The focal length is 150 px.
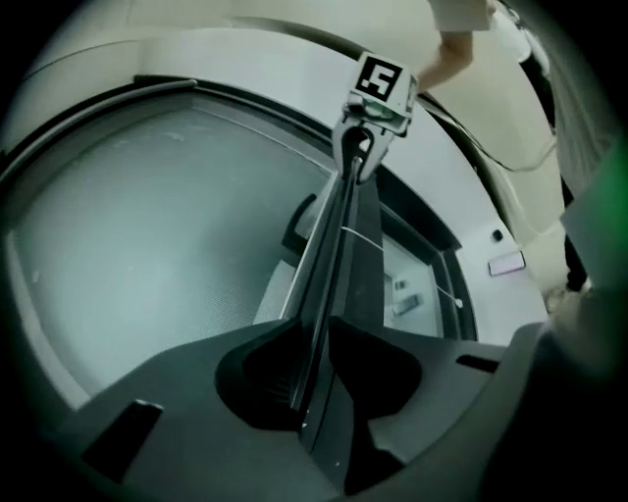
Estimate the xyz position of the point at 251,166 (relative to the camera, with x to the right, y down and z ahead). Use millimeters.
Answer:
(-152, -201, 317)

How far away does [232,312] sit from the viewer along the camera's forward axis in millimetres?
166

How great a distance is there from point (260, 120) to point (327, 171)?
0.29 metres

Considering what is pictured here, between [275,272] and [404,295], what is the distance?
0.77 m

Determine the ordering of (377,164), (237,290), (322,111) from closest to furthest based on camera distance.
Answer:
(237,290)
(377,164)
(322,111)

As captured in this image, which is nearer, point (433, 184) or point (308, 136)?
point (308, 136)

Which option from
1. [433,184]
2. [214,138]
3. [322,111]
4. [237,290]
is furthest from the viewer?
[433,184]

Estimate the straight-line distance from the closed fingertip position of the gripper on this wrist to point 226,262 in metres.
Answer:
0.16

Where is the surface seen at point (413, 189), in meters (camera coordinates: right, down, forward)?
(0.405, -0.243, 0.519)

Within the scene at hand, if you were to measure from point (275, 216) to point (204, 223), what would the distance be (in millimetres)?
124

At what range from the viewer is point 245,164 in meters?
0.31

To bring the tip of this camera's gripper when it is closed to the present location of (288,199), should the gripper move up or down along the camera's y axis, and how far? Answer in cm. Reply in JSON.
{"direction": "up", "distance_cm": 16.2}

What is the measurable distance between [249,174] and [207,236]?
18.6 centimetres

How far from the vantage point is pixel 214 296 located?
0.540 ft

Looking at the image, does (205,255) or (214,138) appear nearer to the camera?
(205,255)

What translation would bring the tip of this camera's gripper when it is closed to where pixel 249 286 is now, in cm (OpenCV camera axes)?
(-9.7, -0.1, 8.2)

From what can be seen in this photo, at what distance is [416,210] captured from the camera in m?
0.57

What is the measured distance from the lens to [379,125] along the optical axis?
0.17 metres

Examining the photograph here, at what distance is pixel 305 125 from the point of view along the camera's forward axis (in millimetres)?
408

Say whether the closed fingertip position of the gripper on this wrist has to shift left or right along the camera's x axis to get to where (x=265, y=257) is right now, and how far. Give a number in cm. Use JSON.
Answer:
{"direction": "left", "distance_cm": 8.4}

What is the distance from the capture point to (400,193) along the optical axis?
53.4cm

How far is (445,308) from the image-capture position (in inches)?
19.86

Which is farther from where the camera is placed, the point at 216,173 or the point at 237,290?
the point at 216,173

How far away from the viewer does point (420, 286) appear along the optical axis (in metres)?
0.67

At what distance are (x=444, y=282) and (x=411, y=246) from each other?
0.25 metres

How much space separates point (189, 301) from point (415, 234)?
81.6 cm

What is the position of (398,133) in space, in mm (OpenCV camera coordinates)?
(122, -167, 166)
